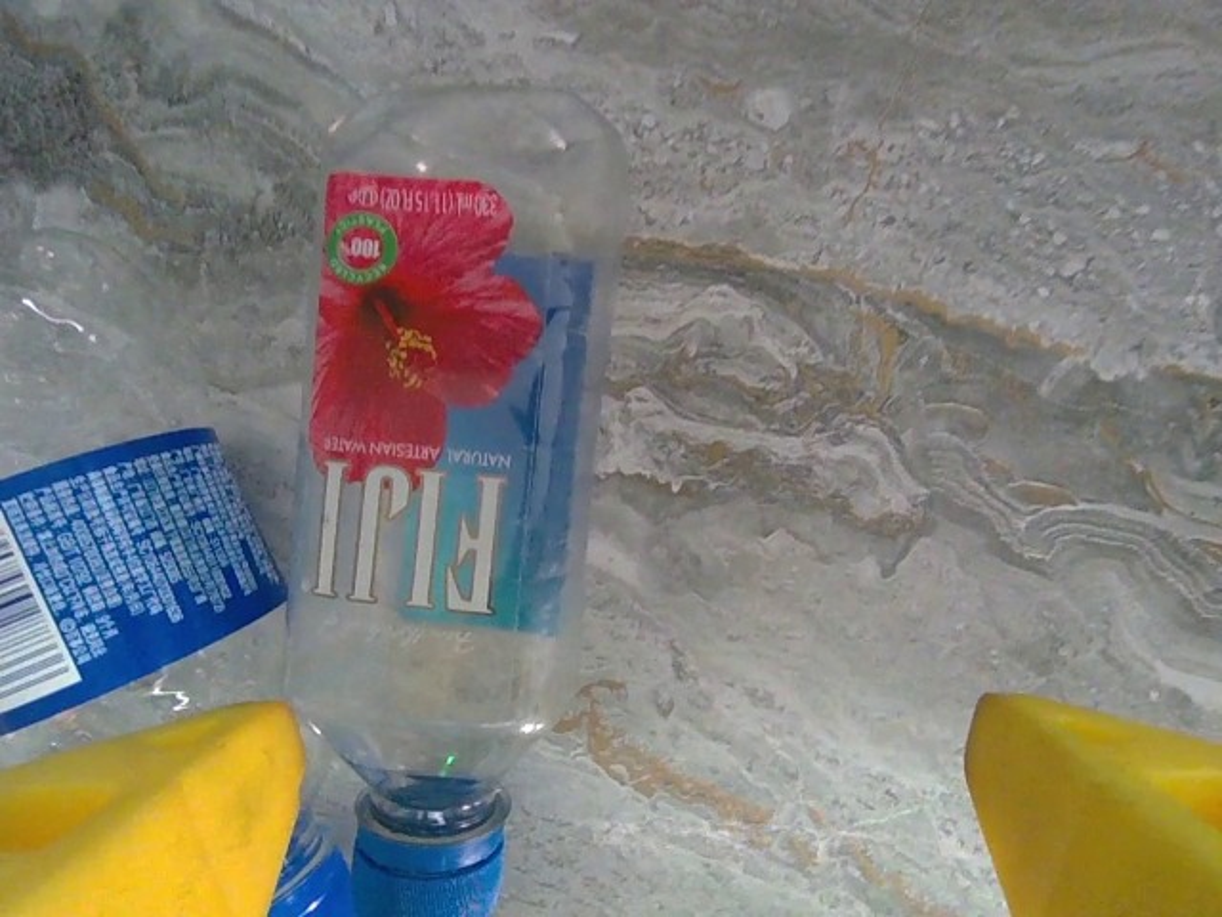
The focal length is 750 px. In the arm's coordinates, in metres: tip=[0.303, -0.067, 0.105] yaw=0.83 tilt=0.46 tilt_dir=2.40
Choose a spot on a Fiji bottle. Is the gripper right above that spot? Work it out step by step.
Fiji bottle: pixel (449, 478)
Spot straight below the gripper: (630, 608)
Error right in the picture ~ -0.031 m
Error up in the picture ~ 0.033 m
Picture right, in the arm's axes = (cos(yaw), sin(yaw)) = (cos(0.83), sin(0.83)) = (0.675, 0.738)
Picture up, in the arm's axes = (-sin(yaw), cos(yaw)) = (-0.738, 0.675)
Move = error right * picture right + error up * picture up = -0.031 * (0.675, 0.738) + 0.033 * (-0.738, 0.675) = (-0.045, -0.001) m
Target = tip + move = (0.303, -0.067) + (-0.045, -0.001) = (0.258, -0.068) m
Distance to move = sqrt((-0.045)**2 + (-0.001)**2) = 0.045 m
Lined up (within 0.02 m)? 0.045 >= 0.02, so no
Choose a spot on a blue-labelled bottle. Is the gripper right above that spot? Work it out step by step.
Blue-labelled bottle: pixel (115, 574)
Spot straight below the gripper: (630, 608)
Error right in the picture ~ -0.093 m
Error up in the picture ~ 0.015 m
Picture right, in the arm's axes = (cos(yaw), sin(yaw)) = (cos(0.83), sin(0.83)) = (0.675, 0.738)
Picture up, in the arm's axes = (-sin(yaw), cos(yaw)) = (-0.738, 0.675)
Move = error right * picture right + error up * picture up = -0.093 * (0.675, 0.738) + 0.015 * (-0.738, 0.675) = (-0.074, -0.059) m
Target = tip + move = (0.303, -0.067) + (-0.074, -0.059) = (0.229, -0.126) m
Distance to move = sqrt((-0.074)**2 + (-0.059)**2) = 0.095 m
Lined up (within 0.02 m)? 0.095 >= 0.02, so no
